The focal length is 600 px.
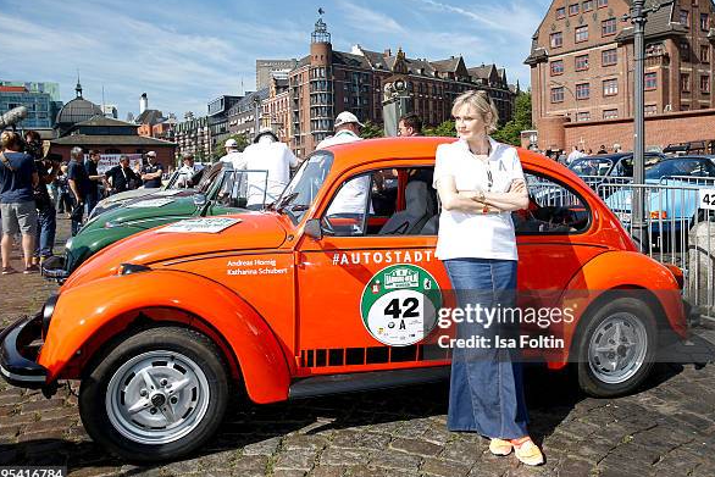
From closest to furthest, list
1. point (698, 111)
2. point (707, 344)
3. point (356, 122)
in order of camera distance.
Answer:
point (707, 344), point (356, 122), point (698, 111)

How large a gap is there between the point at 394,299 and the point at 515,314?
775 millimetres

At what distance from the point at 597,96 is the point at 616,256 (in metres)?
62.9

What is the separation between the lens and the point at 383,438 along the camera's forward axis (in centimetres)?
383

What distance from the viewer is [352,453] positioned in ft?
11.9

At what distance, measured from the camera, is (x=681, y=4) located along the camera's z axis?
191 feet

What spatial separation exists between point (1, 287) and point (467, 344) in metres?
7.83

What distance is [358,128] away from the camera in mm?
7252

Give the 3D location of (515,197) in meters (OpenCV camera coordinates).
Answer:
(0.91, -0.24, 3.44)

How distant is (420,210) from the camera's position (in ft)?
13.5

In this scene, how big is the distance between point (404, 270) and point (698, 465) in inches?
80.3

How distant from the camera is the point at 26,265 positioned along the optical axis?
393 inches

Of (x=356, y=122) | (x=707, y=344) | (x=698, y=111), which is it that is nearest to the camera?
(x=707, y=344)

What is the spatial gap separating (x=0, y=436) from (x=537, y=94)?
221 feet

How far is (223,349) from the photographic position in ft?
11.8

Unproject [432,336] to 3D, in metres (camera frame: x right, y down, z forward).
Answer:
(0.50, 0.64, 3.94)

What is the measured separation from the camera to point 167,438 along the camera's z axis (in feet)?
11.6

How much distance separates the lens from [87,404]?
3.37 metres

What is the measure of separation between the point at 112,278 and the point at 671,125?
138ft

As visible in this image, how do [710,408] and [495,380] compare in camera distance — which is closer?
[495,380]

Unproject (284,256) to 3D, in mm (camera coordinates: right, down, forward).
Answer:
(-455, 115, 3748)

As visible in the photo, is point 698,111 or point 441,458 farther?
point 698,111
